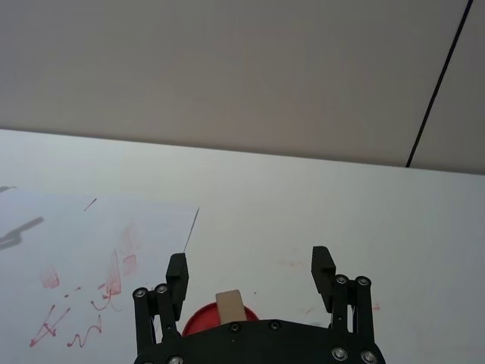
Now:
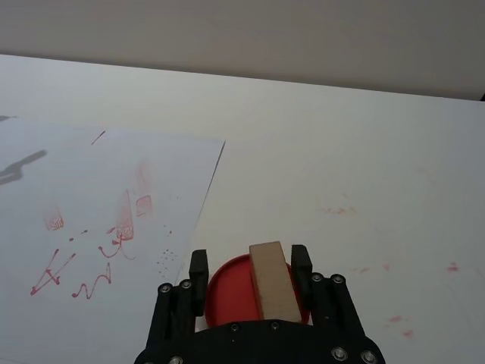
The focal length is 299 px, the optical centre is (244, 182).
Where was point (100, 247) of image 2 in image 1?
[92, 301]
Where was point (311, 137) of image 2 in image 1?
[269, 201]
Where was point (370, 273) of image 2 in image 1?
[315, 313]
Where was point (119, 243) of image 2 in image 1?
[108, 297]
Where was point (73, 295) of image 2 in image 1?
[68, 344]
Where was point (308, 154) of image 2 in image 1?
[266, 216]
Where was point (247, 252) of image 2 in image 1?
[215, 300]
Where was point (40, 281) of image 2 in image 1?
[38, 334]
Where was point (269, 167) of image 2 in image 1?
[235, 228]
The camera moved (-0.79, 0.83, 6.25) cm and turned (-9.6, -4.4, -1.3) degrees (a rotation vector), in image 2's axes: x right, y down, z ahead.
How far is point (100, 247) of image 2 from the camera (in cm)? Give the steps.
In image 1: (92, 301)
Lens distortion: small
Corrected for the turn = (92, 301) rotated by (9.6, 4.4, 1.3) degrees = (124, 240)
Shift in x = 124 - 100 = 24 px
Pixels from centre = 124 - 244 = -120 px
Depth = (focal length * move right - pixels from centre * move ahead) / shift = (299 * (-0.79) - (-120) * 6.25) / 24 = (-236.21 - (-750)) / 24 = 513.79 / 24 = 21.4 cm
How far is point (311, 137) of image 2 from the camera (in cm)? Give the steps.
In image 1: (269, 201)
Lens distortion: small
Corrected for the turn = (269, 201) rotated by (9.6, 4.4, 1.3) degrees = (293, 152)
Shift in x = 293 - 311 = -18 px
Pixels from centre = 293 - 244 = 49 px
Depth = (focal length * move right - pixels from centre * move ahead) / shift = (299 * (-0.79) - 49 * 6.25) / (-18) = (-236.21 - 306.25) / (-18) = -542.46 / (-18) = 30.1 cm
